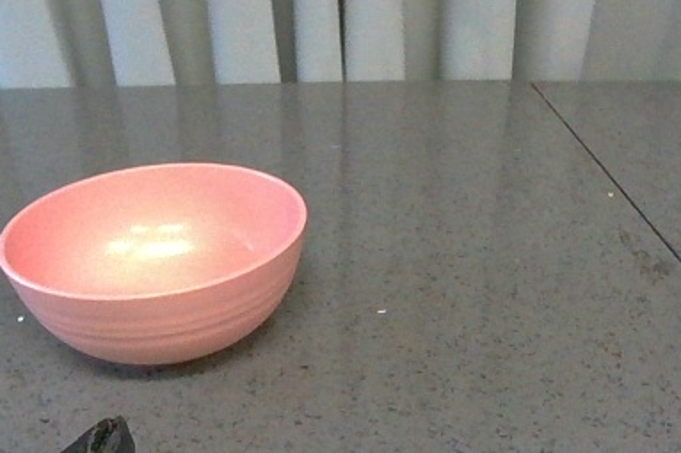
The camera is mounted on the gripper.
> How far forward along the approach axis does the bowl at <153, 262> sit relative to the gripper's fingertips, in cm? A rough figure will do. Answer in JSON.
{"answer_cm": 25}
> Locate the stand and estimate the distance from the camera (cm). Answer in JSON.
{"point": null, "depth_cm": null}
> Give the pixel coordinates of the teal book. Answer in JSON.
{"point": null}
